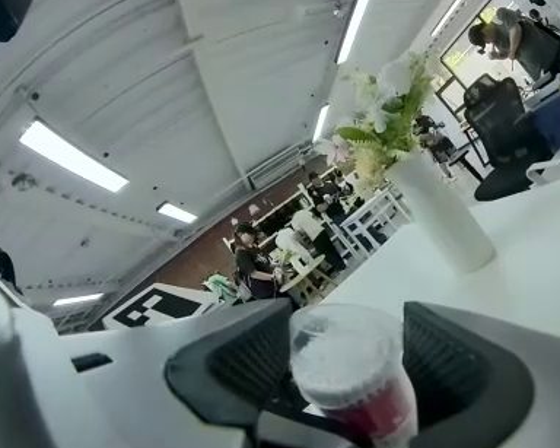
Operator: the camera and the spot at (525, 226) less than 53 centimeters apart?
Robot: Yes
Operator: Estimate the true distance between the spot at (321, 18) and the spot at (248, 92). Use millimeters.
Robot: 1323
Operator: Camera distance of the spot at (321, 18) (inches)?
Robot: 77.2
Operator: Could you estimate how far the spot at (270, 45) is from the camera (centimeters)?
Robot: 210.1
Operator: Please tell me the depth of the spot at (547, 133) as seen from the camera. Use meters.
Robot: 0.644
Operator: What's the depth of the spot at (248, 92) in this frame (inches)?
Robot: 106.2
